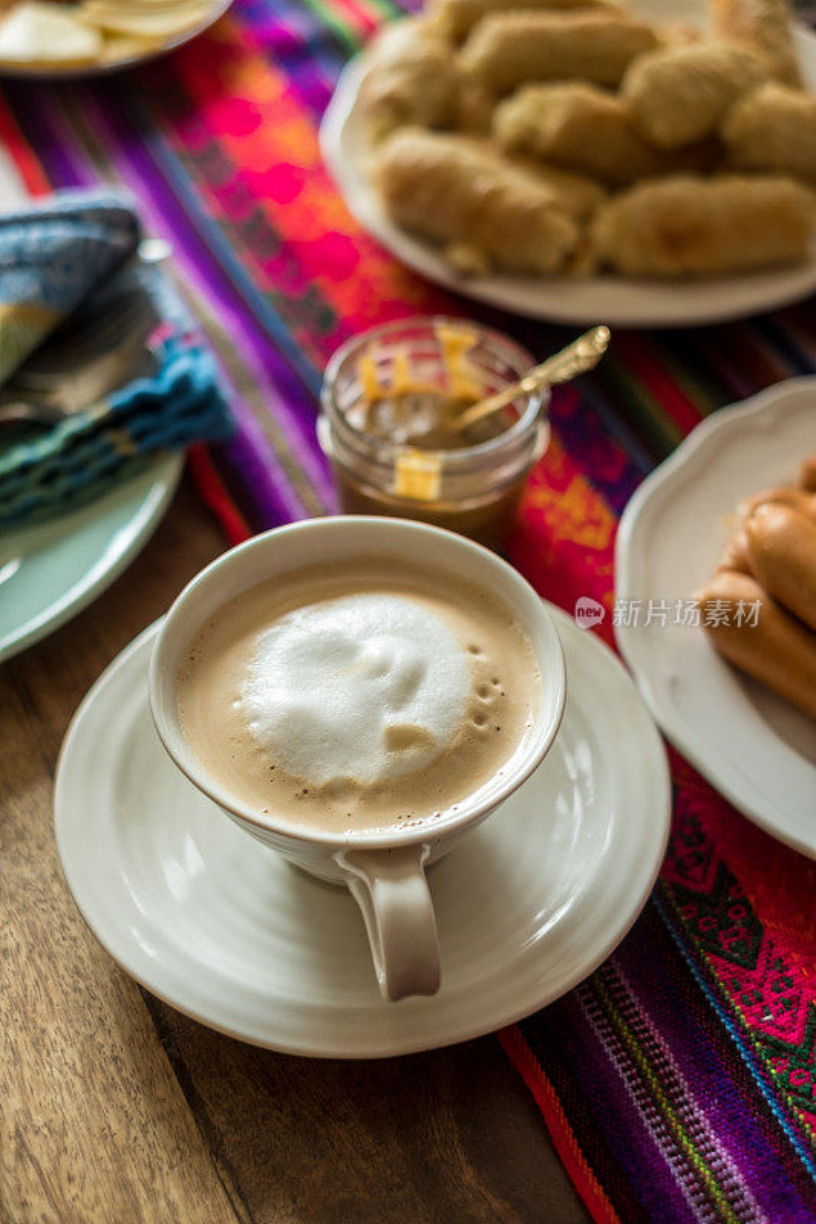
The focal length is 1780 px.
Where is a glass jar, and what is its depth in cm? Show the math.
Position in the image: (430, 473)
Endpoints: (336, 354), (519, 498)
Apparent span = sqrt((519 - 336)^2 + (498 - 354)^2) = 233 px
Physical span ≈ 6.9 cm
Depth = focal length * physical span / apparent span = 1780 * 6.9 / 233 = 52.7 cm
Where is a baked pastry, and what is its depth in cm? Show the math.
Position in the image: (705, 225)
Endpoints: (593, 234), (813, 216)
Apparent span = sqrt((813 - 593)^2 + (234 - 216)^2) = 221 px
Physical span ≈ 7.5 cm
Depth = focal length * physical span / apparent span = 1780 * 7.5 / 221 = 60.4 cm
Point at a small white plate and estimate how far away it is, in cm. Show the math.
Position in the image: (313, 927)
Endpoints: (74, 891), (657, 868)
Apparent span = sqrt((657 - 74)^2 + (891 - 868)^2) = 583 px
Physical span ≈ 14.4 cm
Depth = focal length * physical span / apparent span = 1780 * 14.4 / 583 = 44.0 cm
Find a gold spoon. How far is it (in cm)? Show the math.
Position in the image: (544, 375)
Endpoints: (456, 426), (610, 335)
Apparent span = sqrt((610 - 456)^2 + (426 - 335)^2) = 179 px
Physical span ≈ 5.3 cm
Depth = focal length * physical span / apparent span = 1780 * 5.3 / 179 = 52.7 cm
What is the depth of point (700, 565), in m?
0.53
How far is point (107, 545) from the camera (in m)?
0.52
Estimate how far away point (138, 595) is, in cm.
52.8
